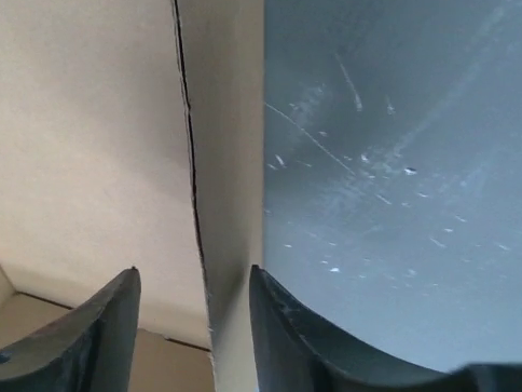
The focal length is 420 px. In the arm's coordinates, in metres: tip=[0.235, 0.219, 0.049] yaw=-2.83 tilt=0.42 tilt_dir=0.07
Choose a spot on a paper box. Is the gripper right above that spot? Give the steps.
Paper box: at (23, 118)
Where the gripper would land: (232, 210)
Offset right in the image: about -0.095 m
Offset up in the image: about 0.022 m
Image right, in the arm's axes = (cos(yaw), sin(yaw)) = (cos(-2.83), sin(-2.83)) = (-0.952, -0.307)
Image up, in the arm's axes = (-sin(yaw), cos(yaw)) = (0.307, -0.952)
Move = offset right * image right + offset up * image up = -0.095 * (-0.952, -0.307) + 0.022 * (0.307, -0.952) = (0.097, 0.008) m
New position = tip + move = (0.235, 0.219) + (0.097, 0.008) = (0.332, 0.227) m
Length of the move = sqrt(0.097^2 + 0.008^2) = 0.097 m
Lined up (within 0.02 m)? 0.097 >= 0.02, so no
